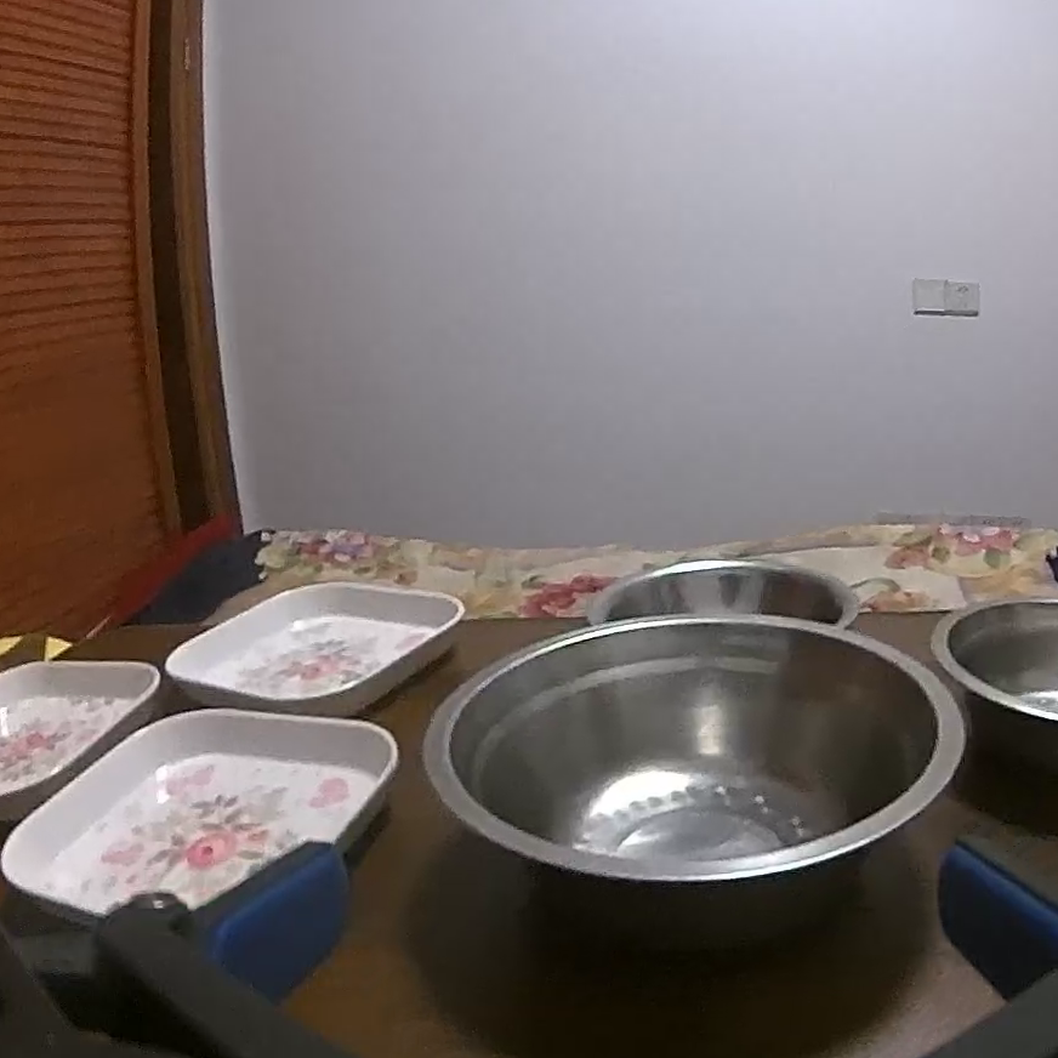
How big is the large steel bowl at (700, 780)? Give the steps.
True size ≈ 14.6 cm
Edges: (435, 786), (949, 779)
Apparent size = √((949 - 435)² + (786 - 779)²) = 514 px
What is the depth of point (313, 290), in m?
2.150
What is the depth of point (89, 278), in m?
1.056
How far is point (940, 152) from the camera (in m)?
1.882
